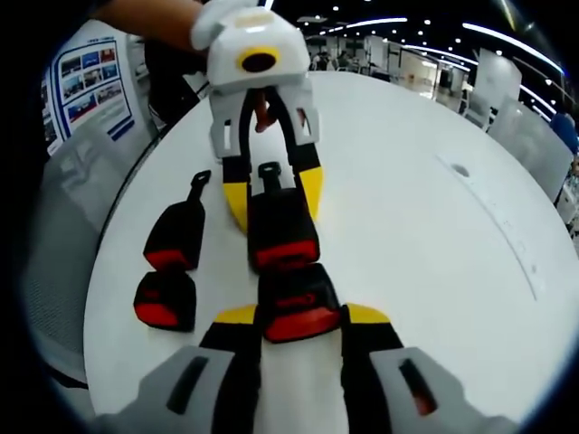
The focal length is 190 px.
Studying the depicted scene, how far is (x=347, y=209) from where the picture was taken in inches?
7.29

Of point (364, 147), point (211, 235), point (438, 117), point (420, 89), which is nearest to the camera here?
point (211, 235)

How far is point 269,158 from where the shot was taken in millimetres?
255

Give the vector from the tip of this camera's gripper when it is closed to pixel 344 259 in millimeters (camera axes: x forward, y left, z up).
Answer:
(25, -35, 31)

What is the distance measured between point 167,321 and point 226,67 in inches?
7.16

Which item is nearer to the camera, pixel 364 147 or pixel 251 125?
pixel 364 147

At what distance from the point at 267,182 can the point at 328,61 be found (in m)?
5.878

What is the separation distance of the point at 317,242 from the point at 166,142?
0.477 metres

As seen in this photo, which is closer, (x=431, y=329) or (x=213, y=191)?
(x=431, y=329)

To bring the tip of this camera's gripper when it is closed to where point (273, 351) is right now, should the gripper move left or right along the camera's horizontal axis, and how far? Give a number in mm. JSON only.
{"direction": "left", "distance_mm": 19}

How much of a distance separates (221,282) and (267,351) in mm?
66

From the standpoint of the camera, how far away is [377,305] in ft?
0.402

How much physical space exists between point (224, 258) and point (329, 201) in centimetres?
11.6

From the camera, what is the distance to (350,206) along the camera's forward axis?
7.37 inches

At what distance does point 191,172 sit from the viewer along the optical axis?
0.255m

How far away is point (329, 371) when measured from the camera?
9.6 centimetres

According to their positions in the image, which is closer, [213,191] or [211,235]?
[211,235]

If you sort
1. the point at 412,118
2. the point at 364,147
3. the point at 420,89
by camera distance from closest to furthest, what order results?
1. the point at 364,147
2. the point at 412,118
3. the point at 420,89

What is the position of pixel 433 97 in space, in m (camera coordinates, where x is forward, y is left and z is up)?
(3.363, -3.801, 3.461)

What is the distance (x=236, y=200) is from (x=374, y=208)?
13.4 cm

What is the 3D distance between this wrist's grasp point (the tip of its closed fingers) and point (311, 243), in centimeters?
4.8

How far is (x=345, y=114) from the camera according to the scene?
37.4 cm

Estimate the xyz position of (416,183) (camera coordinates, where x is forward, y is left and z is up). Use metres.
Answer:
(0.208, -0.155, 0.049)

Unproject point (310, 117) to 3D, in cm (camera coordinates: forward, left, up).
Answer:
(14.1, -1.2, 8.6)

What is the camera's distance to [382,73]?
362.9 cm

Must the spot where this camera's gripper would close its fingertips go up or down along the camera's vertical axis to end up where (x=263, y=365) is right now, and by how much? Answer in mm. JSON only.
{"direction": "down", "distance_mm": 34}

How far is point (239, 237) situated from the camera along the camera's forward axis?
170mm
